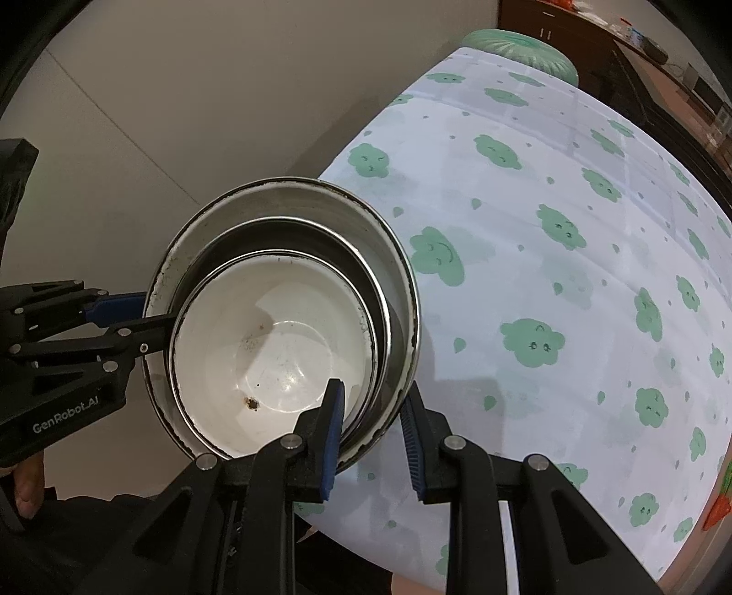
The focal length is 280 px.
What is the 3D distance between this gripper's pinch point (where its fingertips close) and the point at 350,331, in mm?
35

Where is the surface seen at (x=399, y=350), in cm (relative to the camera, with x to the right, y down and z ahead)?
(1.3, 1.5, 11.9)

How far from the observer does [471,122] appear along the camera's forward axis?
0.301m

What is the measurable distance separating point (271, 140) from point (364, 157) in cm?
31.6

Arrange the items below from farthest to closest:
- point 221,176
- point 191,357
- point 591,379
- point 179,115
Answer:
point 221,176 → point 179,115 → point 591,379 → point 191,357

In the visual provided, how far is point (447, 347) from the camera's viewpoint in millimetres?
241

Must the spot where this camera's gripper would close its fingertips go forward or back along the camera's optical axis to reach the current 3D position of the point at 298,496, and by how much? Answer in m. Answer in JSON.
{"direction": "back", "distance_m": 0.066}

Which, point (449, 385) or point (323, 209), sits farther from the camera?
point (449, 385)

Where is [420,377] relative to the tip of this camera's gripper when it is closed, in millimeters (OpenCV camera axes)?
(44, 18, 109)

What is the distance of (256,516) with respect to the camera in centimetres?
4.8

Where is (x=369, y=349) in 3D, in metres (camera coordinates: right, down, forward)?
(0.000, 0.016, 0.128)

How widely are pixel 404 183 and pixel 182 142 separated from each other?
1.213 ft

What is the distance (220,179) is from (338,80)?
401mm

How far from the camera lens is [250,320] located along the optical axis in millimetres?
159

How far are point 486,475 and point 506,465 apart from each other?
0.013m

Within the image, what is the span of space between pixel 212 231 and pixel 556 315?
0.954 feet

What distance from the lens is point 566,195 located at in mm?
253

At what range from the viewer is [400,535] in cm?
19.3

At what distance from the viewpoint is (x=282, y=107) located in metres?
0.449

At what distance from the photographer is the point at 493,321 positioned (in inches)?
9.40

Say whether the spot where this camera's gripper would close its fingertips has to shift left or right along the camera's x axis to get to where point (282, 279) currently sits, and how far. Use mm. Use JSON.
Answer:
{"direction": "left", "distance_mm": 49}

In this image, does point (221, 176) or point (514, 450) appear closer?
point (514, 450)

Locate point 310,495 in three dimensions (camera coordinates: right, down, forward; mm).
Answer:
(-16, 48, 63)

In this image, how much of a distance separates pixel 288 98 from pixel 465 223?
48.8cm

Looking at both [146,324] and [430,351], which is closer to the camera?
[146,324]

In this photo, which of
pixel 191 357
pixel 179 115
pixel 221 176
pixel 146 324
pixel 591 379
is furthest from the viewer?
pixel 221 176

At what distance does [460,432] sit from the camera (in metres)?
0.219
